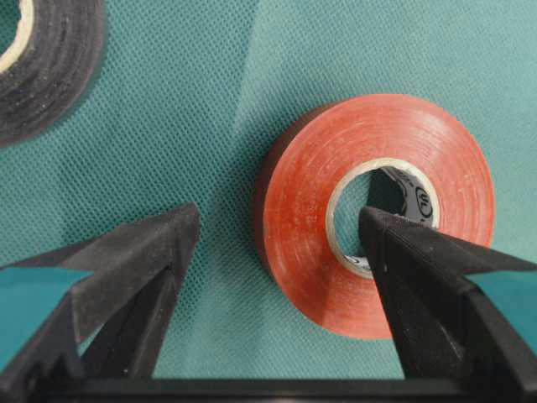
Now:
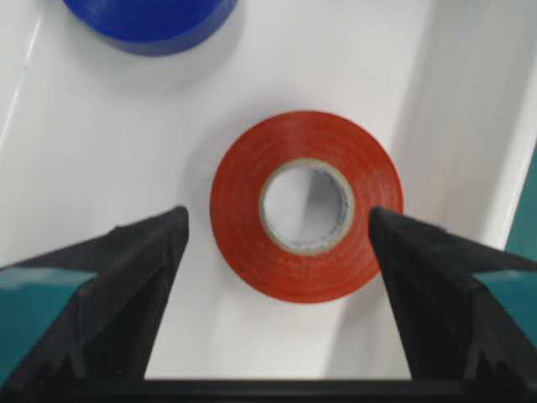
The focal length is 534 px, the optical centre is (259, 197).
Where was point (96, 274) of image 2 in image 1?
on the gripper
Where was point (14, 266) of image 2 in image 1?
on the gripper
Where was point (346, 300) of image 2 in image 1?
out of view
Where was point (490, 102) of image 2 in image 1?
out of view
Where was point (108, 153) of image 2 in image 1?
out of view
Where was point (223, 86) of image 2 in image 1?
out of view
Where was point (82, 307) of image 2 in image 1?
on the gripper
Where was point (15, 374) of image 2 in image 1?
on the gripper
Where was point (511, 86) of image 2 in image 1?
out of view
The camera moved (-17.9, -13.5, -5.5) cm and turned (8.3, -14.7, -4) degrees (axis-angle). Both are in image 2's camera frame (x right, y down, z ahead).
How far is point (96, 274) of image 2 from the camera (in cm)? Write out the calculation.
Same point in image 1: it moves with the camera, so can't triangulate
Depth by eye ≈ 10.5 cm
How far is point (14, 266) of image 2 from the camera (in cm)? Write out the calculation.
Same point in image 1: it moves with the camera, so can't triangulate
Depth by eye ≈ 10.9 cm
